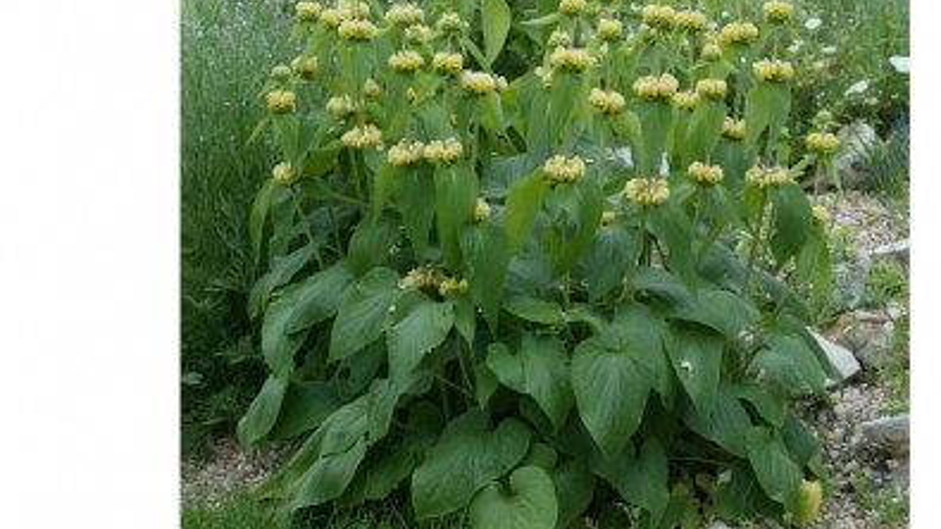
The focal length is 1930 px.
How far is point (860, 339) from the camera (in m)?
4.293
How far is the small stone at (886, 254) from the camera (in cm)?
453.1
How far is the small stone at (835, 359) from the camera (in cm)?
418.0
